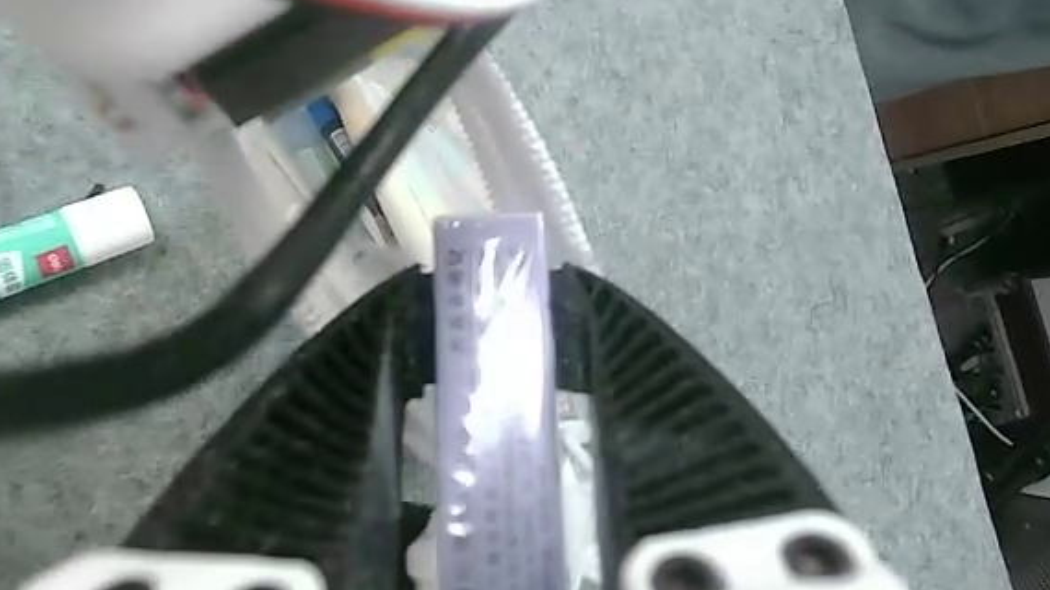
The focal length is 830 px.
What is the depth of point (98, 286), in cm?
25.5
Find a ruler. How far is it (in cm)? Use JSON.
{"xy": [496, 450], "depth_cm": 12.2}
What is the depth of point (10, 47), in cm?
25.4
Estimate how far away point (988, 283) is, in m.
1.549
